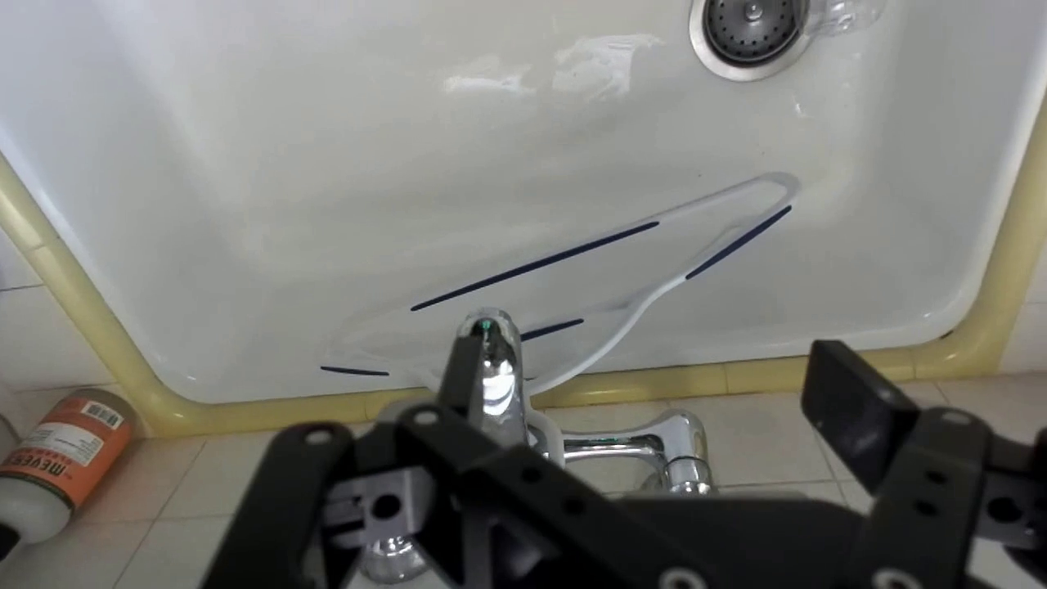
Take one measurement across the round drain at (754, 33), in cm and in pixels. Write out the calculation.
Physical span ≈ 7.8 cm
Edge pixels: (707, 33), (797, 33)
Span in pixels = 797 − 707 = 90 px
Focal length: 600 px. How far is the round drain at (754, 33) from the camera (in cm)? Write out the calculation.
Distance = focal length × physical span / span in pixels = 600 × 7.8 / 90 = 52.0 cm
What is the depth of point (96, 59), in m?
0.51
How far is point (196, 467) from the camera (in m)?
0.56
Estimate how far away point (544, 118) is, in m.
0.58
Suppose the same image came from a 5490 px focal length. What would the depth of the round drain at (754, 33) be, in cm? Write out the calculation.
Distance = focal length × physical span / span in pixels = 5490 × 7.8 / 90 = 475.8 cm
